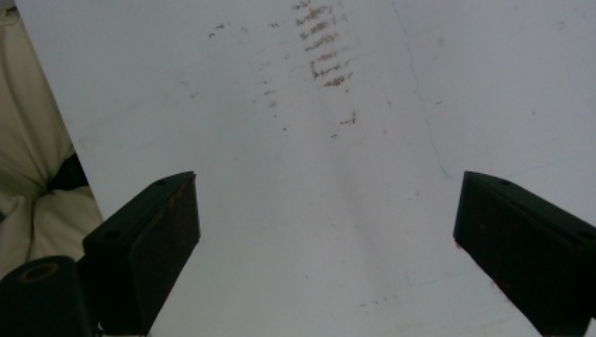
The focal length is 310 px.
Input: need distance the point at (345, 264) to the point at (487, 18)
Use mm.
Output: Around 229 mm
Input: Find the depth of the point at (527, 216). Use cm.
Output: Around 7.0 cm
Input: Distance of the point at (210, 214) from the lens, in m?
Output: Around 0.277 m
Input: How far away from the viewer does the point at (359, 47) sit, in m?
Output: Around 0.245 m
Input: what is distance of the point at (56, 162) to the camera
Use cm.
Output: Around 44.4 cm
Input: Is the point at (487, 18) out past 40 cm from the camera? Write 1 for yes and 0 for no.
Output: 0
